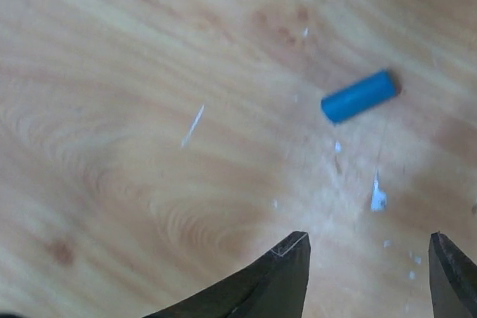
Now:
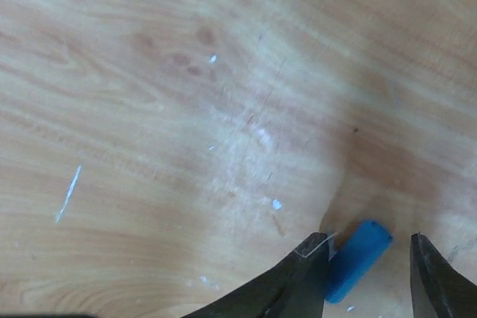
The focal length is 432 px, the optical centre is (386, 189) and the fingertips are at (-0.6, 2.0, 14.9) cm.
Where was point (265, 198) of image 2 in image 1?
[329, 141]
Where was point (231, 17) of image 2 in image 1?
[322, 2]
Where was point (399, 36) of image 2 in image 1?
[444, 20]
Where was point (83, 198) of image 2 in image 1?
[202, 130]
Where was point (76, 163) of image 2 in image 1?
[201, 103]
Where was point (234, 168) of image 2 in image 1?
[310, 115]
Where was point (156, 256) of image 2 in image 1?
[244, 180]
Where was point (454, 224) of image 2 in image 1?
out of view
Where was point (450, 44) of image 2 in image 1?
out of view
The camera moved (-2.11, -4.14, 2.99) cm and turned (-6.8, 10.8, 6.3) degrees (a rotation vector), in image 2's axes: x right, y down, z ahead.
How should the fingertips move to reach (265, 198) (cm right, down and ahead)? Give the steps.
Match in image 1: (329, 141)
Lens distortion: small
Corrected for the turn = (329, 141) rotated by (6.8, -10.8, -6.3) degrees = (233, 96)
Disparity in y = 96 - 198 = -102 px
Pixels from centre = 96 - 189 = -93 px
Depth = (focal length * move down - pixels from centre * move ahead) / disparity = (432 * (-4.14) - (-93) * 2.99) / (-102) = (-1788.48 - (-278.07)) / (-102) = -1510.41 / (-102) = 14.8 cm
Right of the camera = (x - centre x) * depth / focal length = (265 - 386) * 14.8 / 432 = -4.1 cm
Down from the camera = (y - centre y) * depth / focal length = (198 - 189) * 14.8 / 432 = 0.3 cm
Offset = (right, down, depth) - fingertips = (-4.1, 0.3, 14.8) - (-0.6, 2.0, 14.9) = (-3.5, -1.7, -0.1) cm
Between the fingers? maybe
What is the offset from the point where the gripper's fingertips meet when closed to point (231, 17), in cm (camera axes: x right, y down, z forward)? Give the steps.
Match in image 1: (322, 2)
Lens distortion: small
Corrected for the turn = (322, 2) rotated by (6.8, -10.8, -6.3) degrees = (202, -61)
Disparity in y = -61 - 17 = -78 px
Pixels from centre = -61 - 189 = -250 px
Depth = (focal length * move down - pixels from centre * move ahead) / disparity = (432 * (-4.14) - (-250) * 2.99) / (-78) = (-1788.48 - (-747.5)) / (-78) = -1040.98 / (-78) = 13.3 cm
Right of the camera = (x - centre x) * depth / focal length = (231 - 386) * 13.3 / 432 = -4.8 cm
Down from the camera = (y - centre y) * depth / focal length = (17 - 189) * 13.3 / 432 = -5.3 cm
Offset = (right, down, depth) - fingertips = (-4.8, -5.3, 13.3) - (-0.6, 2.0, 14.9) = (-4.2, -7.3, -1.6) cm
Between the fingers? no
